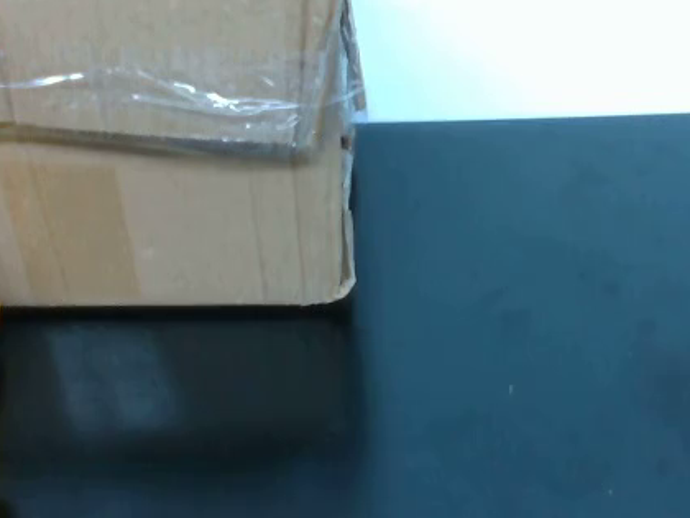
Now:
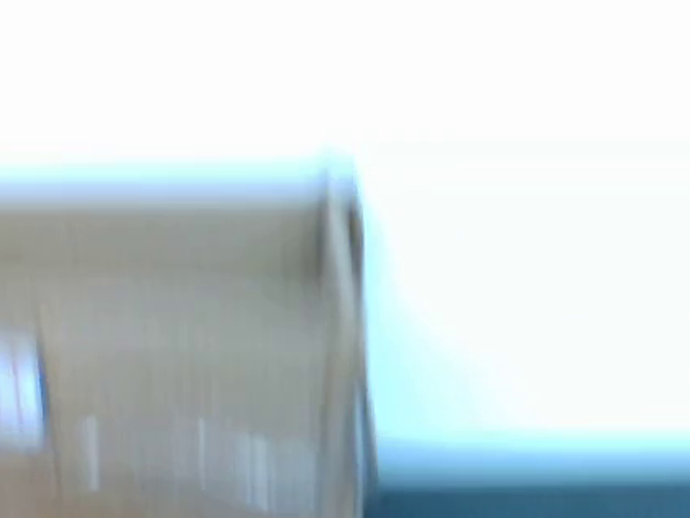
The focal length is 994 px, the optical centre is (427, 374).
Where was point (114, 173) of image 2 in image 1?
out of view
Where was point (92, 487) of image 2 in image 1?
[45, 98]
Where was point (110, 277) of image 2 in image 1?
out of view
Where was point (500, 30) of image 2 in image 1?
out of view
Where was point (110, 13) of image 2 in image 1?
out of view
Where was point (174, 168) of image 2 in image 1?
out of view
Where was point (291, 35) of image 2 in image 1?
out of view
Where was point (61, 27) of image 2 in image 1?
out of view
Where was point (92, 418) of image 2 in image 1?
[34, 12]
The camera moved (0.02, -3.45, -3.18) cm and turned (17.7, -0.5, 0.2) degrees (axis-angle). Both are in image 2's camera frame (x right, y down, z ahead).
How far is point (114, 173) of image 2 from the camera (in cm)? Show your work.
In image 1: out of view, so can't triangulate
Depth by eye ≈ 60.3 cm
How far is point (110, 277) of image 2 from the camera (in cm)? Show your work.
In image 1: out of view, so can't triangulate
Depth by eye ≈ 61.4 cm
